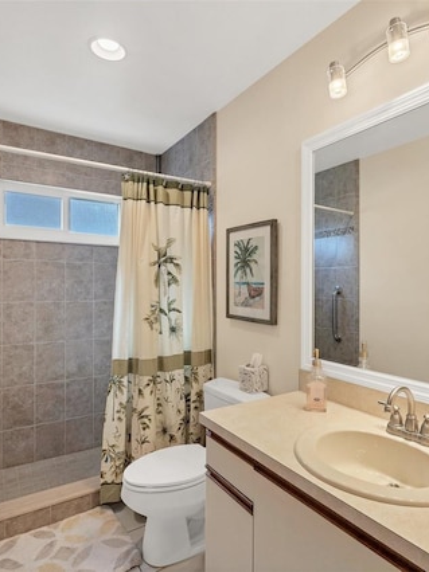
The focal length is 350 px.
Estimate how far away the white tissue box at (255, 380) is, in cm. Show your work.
Edge pixels: (238, 378), (268, 378)
True size ≈ 15.8 cm
Size in the image = 268 - 238 = 30 px
Depth = focal length · true size / size in the image = 350 · 15.8 / 30 = 184.3 cm
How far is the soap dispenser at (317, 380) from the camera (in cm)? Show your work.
Edge pixels: (316, 348), (316, 411)
True size ≈ 25.6 cm
Size in the image = 411 - 348 = 63 px
Depth = focal length · true size / size in the image = 350 · 25.6 / 63 = 142.2 cm
